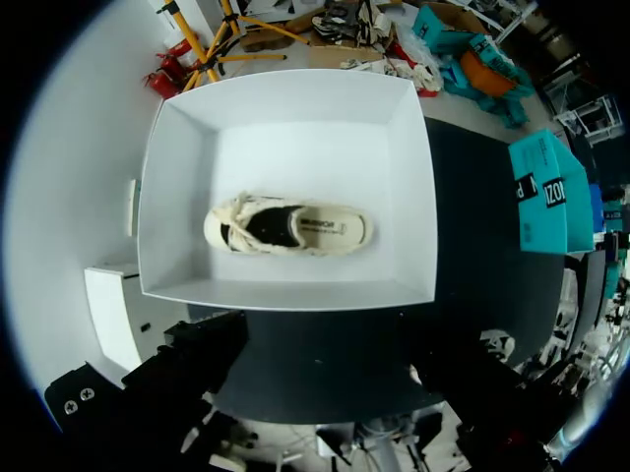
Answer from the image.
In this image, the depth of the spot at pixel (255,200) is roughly 11.2 inches.
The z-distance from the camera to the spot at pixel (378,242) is 13.6 inches.
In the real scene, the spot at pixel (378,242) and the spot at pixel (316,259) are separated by 4.3 inches, point to point.
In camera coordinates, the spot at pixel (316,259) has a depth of 13.5 inches.
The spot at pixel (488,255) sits 13.8 inches from the camera.
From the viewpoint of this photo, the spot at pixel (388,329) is 13.7 inches away.
